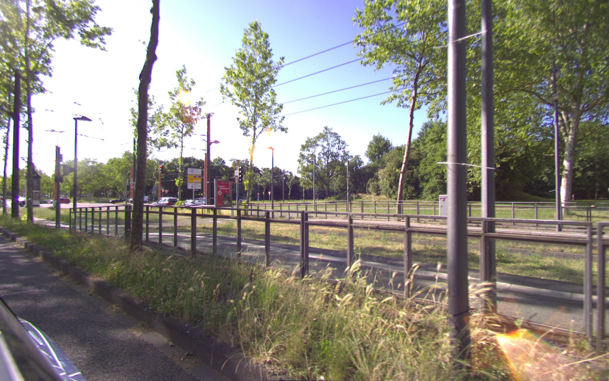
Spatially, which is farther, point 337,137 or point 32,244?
point 337,137

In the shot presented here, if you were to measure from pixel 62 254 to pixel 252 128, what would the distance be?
17.3m

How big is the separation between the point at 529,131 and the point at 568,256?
78.3 ft

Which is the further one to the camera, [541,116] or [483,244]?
[541,116]

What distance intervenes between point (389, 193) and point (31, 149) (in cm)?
3546

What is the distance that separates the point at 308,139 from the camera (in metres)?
51.8

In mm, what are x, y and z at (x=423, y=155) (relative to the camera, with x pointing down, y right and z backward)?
(-4332, 16134, -41110)

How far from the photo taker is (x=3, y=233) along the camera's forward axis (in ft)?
42.4

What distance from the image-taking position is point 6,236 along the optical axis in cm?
1214

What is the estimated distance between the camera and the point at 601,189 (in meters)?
60.4

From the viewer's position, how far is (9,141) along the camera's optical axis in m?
21.1

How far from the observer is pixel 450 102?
7.40 ft

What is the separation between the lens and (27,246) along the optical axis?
354 inches

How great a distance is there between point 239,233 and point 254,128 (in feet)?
40.0

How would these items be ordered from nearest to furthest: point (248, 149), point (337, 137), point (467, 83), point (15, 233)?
point (467, 83), point (15, 233), point (248, 149), point (337, 137)

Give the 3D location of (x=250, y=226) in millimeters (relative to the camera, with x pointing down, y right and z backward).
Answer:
(1820, -2512, -16102)

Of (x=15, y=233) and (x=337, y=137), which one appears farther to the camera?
(x=337, y=137)

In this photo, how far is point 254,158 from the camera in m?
23.5

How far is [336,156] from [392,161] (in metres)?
11.3

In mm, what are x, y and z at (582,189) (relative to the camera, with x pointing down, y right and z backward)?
(-75, 51335, -57489)

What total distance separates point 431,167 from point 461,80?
3795cm

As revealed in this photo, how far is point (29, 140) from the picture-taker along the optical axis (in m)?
14.1

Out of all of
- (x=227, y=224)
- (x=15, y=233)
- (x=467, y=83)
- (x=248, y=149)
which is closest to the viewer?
(x=467, y=83)
